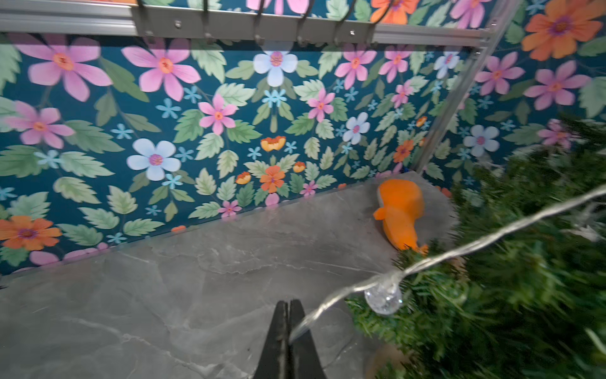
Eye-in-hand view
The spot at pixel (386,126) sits 63.4 centimetres from the camera.
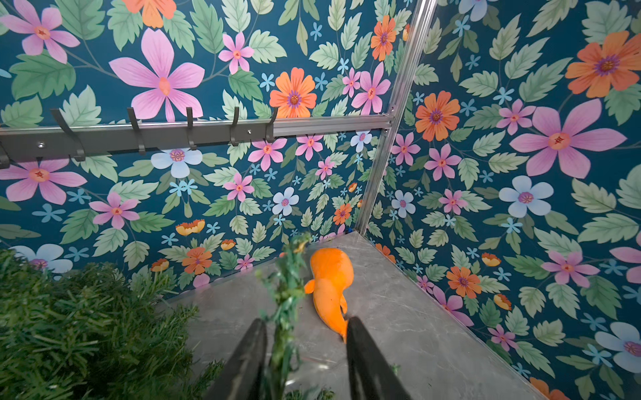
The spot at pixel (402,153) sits 70.7 centimetres from the camera.
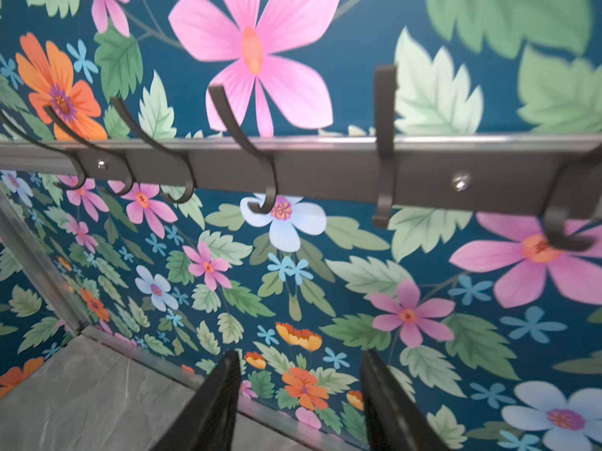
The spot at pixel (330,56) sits 15.4 centimetres from the camera.
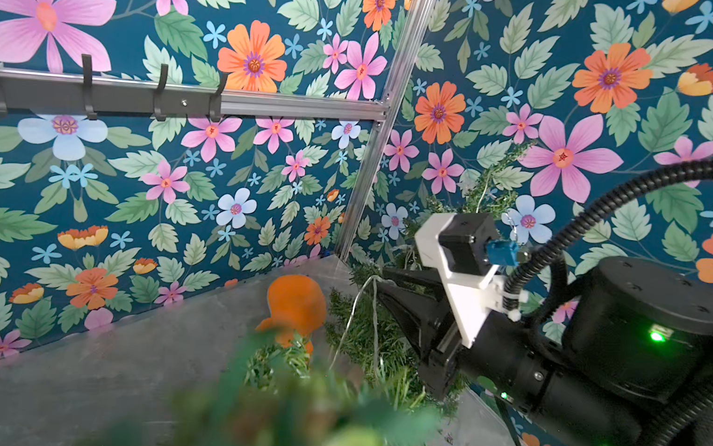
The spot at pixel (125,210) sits 47.4 centimetres from the camera.
